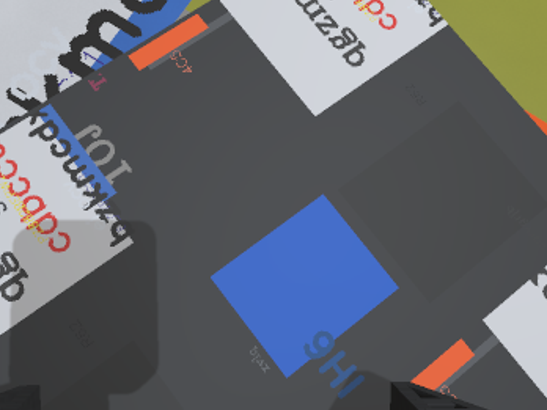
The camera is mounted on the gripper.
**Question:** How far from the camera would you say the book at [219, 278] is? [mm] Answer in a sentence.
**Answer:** The image puts the book at [219, 278] at a depth of 186 mm.

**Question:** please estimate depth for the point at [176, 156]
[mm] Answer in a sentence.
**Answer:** In camera coordinates, the point at [176, 156] has a depth of 194 mm.

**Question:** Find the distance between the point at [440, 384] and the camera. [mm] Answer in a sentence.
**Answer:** From the viewpoint of this photo, the point at [440, 384] is 190 mm away.

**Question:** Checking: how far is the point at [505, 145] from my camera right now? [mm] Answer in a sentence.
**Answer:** The point at [505, 145] sits 215 mm from the camera.

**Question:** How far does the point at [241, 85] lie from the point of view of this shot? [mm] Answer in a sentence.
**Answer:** The point at [241, 85] is at a depth of 204 mm.

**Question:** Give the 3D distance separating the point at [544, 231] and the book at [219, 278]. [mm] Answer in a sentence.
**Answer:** From the point at [544, 231] to the book at [219, 278] it is 95 mm.

